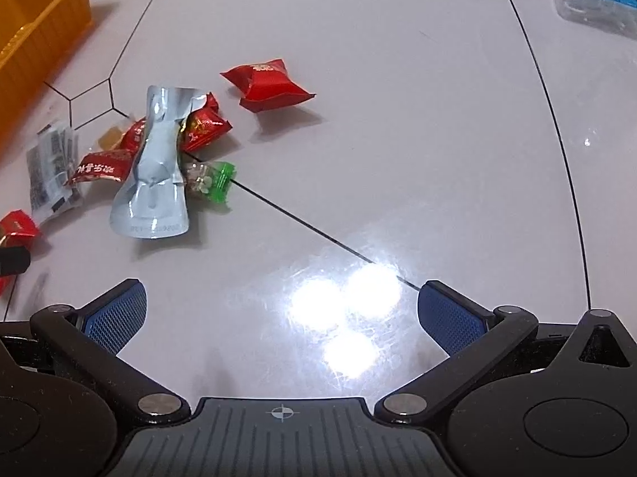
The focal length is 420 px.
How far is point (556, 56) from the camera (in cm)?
26.6
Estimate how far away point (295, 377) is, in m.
0.199
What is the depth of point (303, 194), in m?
0.254
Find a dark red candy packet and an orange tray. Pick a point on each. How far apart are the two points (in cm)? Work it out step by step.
Dark red candy packet: at (265, 85), depth ~ 26.3 cm
Orange tray: at (19, 19), depth ~ 47.0 cm
Gap across the image ~ 39.2 cm
Depth gap = 47.0 - 26.3 = 20.7 cm
Total distance = sqrt(gap across the image**2 + depth gap**2) = sqrt(39.2**2 + 20.7**2) = 44.3 cm
